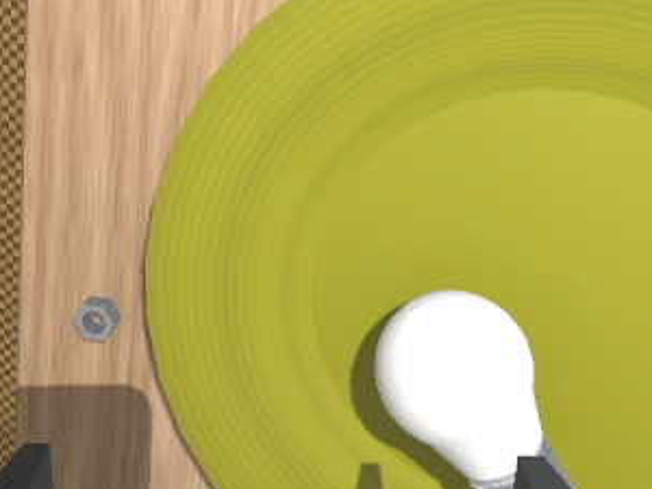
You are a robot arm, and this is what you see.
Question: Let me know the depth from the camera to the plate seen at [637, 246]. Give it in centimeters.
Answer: approximately 25.5 cm

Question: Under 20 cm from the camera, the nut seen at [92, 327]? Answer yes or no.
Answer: no

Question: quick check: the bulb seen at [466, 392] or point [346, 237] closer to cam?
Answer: the bulb seen at [466, 392]

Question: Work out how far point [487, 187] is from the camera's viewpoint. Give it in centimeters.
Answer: approximately 25.5 cm

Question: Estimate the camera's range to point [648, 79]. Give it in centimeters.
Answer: approximately 23.4 cm

